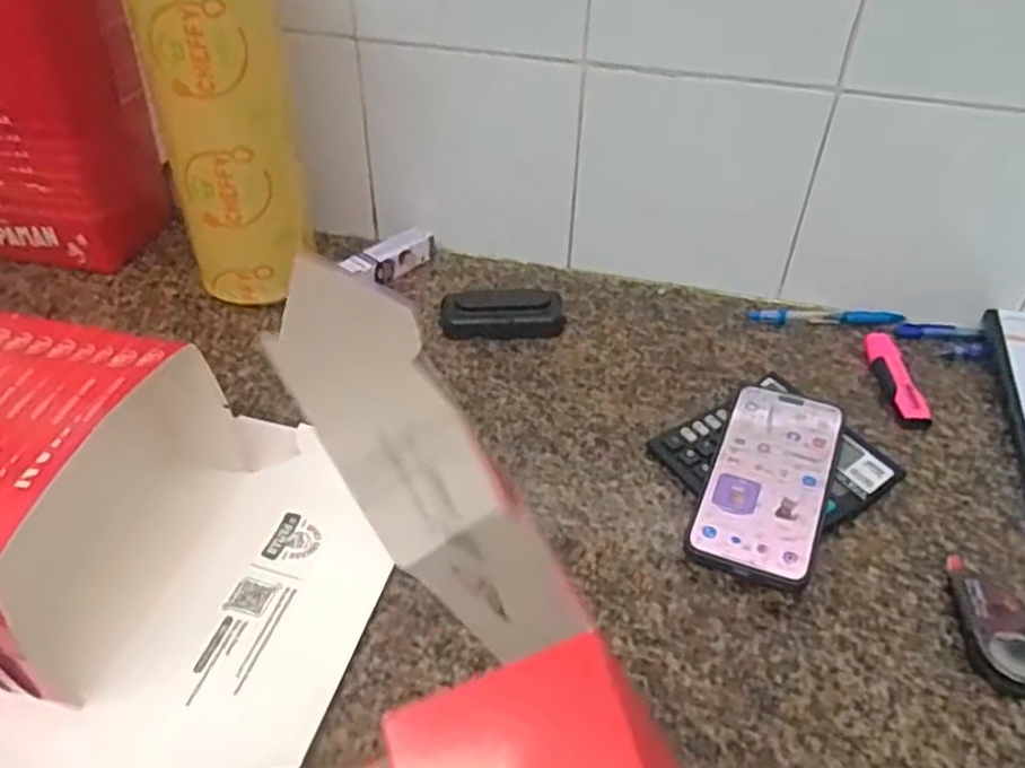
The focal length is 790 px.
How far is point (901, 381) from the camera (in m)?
0.639
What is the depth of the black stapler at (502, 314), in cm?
69.2
